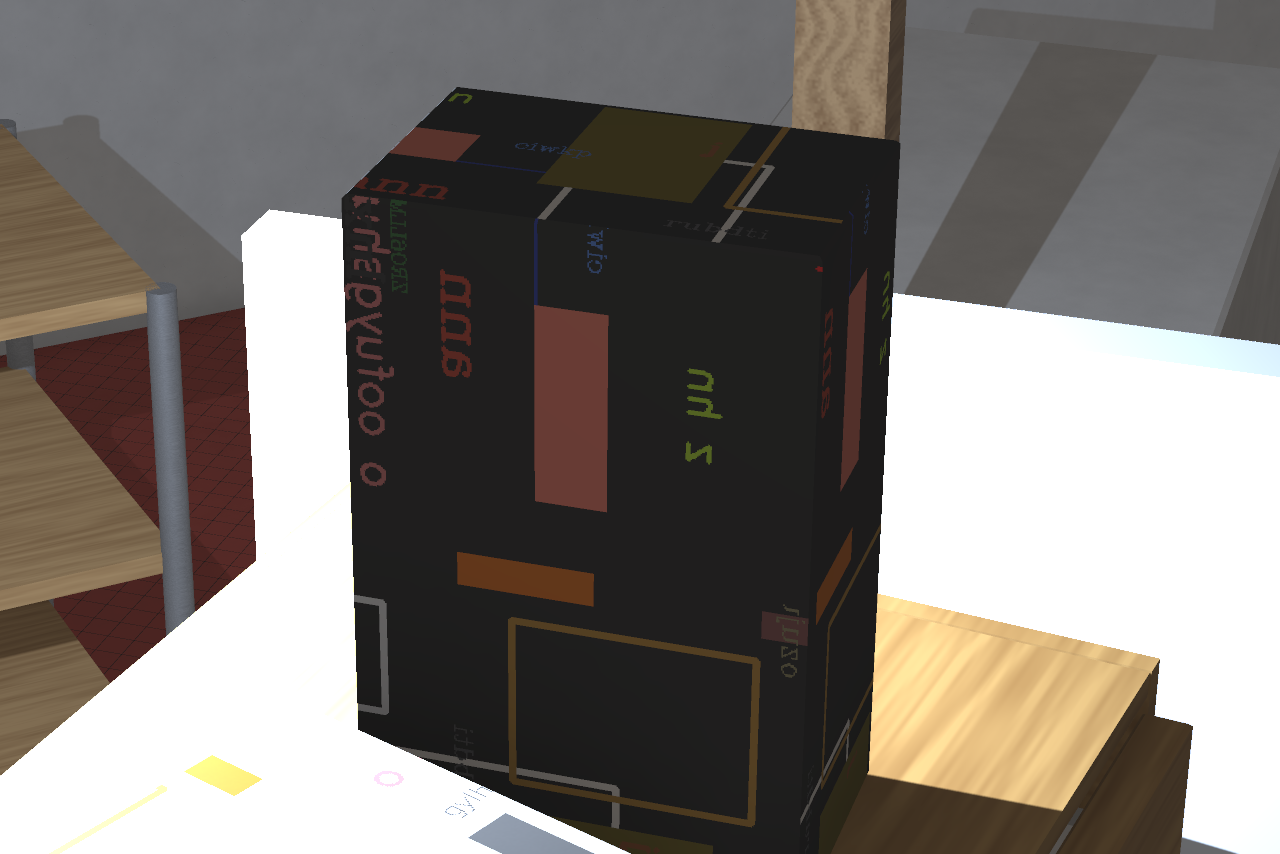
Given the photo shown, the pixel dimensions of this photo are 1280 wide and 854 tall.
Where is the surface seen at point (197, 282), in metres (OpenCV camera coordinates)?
(-0.494, -0.161, 3.631)

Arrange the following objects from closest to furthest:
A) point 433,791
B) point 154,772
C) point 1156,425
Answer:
point 433,791 < point 154,772 < point 1156,425

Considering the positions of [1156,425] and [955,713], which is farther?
[1156,425]

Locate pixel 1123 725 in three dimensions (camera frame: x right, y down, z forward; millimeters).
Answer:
(109, 67, 732)

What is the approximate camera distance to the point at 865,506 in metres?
0.660

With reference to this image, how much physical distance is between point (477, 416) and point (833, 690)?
0.310 ft

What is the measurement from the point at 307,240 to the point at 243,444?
2472mm

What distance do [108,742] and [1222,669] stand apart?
12.73 inches

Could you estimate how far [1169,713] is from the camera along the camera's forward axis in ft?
2.937

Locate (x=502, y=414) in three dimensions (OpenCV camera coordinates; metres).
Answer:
(-0.026, -0.002, 0.622)

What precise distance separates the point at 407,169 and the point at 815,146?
8.0 centimetres

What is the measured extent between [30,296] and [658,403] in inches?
45.94

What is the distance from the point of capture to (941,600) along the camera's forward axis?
90.1 cm

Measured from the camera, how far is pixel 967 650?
2.475ft

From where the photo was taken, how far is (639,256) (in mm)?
599

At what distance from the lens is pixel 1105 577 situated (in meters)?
0.883

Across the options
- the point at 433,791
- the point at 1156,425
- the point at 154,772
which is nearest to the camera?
the point at 433,791

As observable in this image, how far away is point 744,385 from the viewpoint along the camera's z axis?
604mm

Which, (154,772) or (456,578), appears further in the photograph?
(154,772)

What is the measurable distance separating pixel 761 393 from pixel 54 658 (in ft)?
4.829

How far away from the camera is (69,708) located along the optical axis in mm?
1963

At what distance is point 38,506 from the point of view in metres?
1.856

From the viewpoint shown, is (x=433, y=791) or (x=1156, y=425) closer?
(x=433, y=791)
